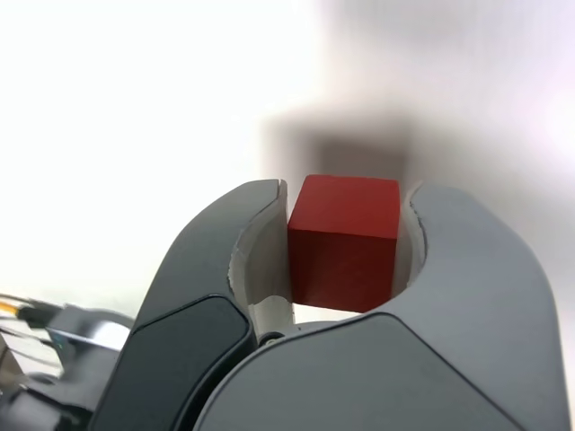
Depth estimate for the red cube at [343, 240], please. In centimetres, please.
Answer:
about 11.7cm
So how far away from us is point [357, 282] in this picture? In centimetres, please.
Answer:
about 12.5cm
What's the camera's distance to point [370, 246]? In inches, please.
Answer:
about 4.6in
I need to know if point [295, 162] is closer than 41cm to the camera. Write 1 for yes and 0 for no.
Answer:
1
